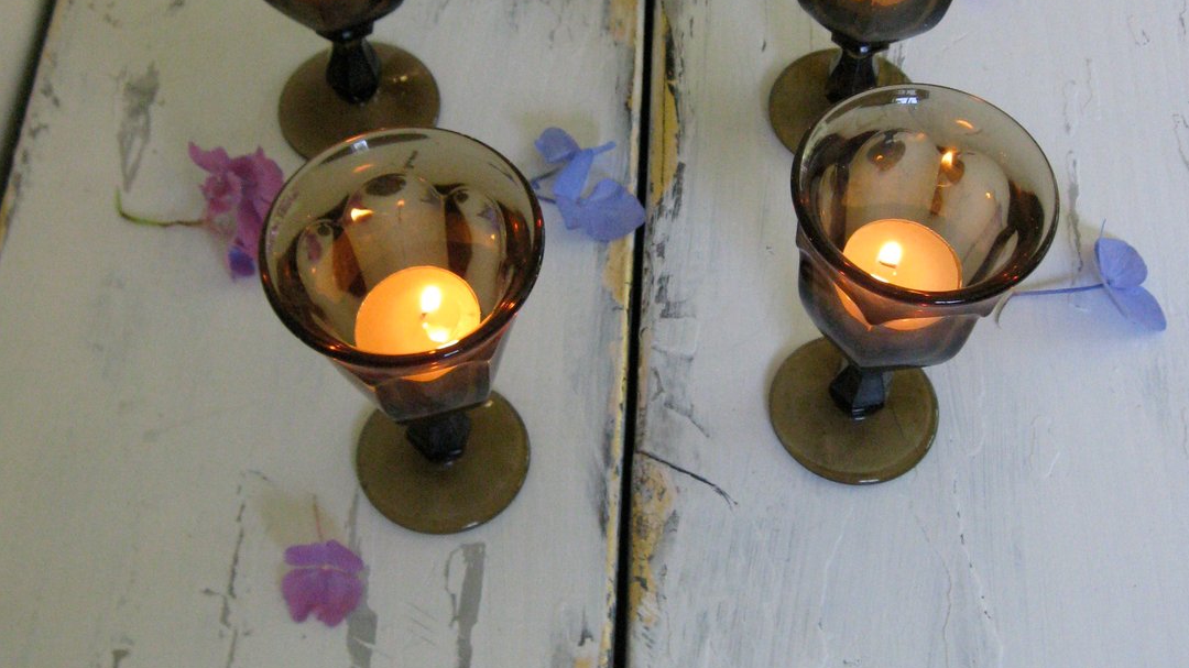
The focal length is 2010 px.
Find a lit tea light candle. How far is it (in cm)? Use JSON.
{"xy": [415, 311], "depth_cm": 62.6}
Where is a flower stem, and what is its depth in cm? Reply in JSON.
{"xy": [153, 221], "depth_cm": 68.2}
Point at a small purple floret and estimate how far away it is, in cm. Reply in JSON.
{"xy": [237, 201], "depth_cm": 68.0}
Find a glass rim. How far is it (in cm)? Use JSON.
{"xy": [421, 356], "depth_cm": 55.0}
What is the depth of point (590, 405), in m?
0.64
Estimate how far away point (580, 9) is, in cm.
73.5
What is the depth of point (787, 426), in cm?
63.8
